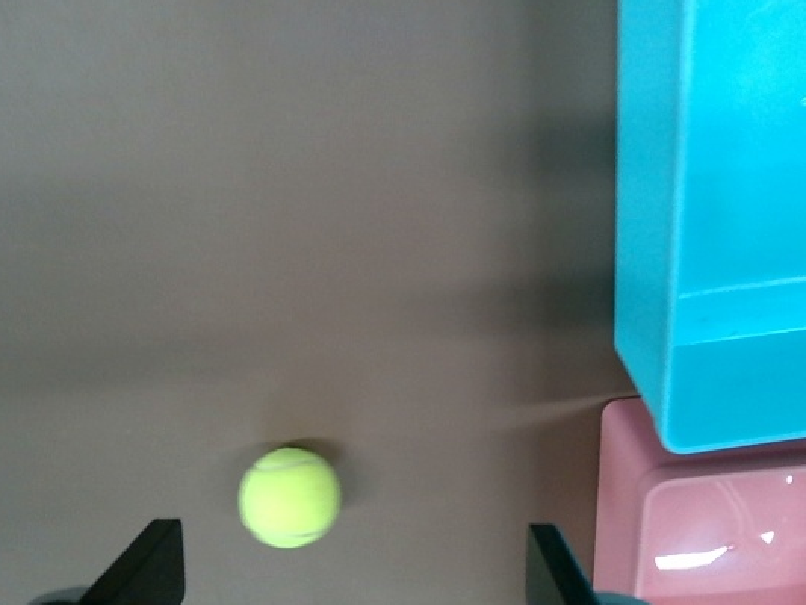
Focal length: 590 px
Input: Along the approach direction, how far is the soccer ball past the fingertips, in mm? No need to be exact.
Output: I don't see any soccer ball in this image.
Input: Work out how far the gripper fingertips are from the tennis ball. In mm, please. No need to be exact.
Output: 251 mm
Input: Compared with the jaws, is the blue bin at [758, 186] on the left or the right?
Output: Right
